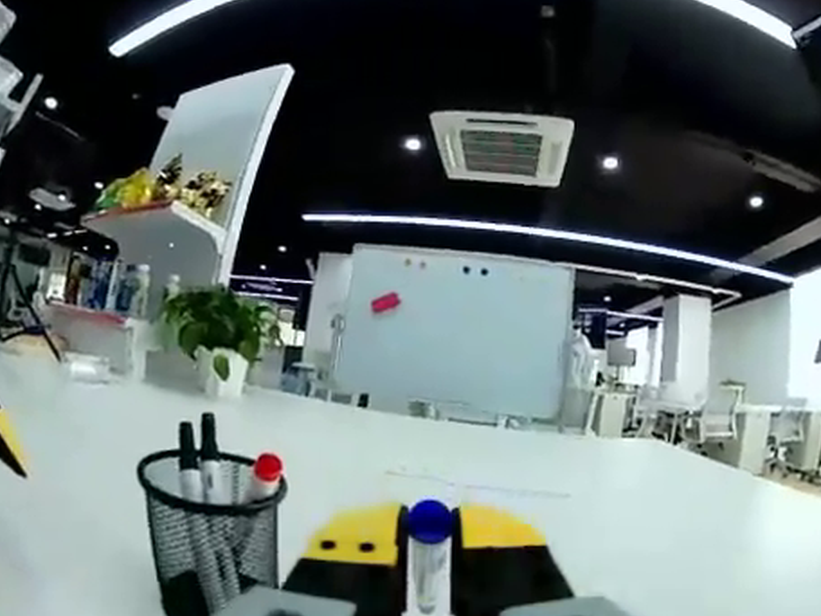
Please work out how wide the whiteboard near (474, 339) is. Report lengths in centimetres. 58.0 centimetres.
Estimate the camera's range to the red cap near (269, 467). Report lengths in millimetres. 158 millimetres.
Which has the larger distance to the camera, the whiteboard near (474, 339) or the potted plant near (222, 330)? The whiteboard.
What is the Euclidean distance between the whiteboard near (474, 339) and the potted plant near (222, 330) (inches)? 34.9 inches.
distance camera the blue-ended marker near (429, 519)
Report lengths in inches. 3.9 inches.
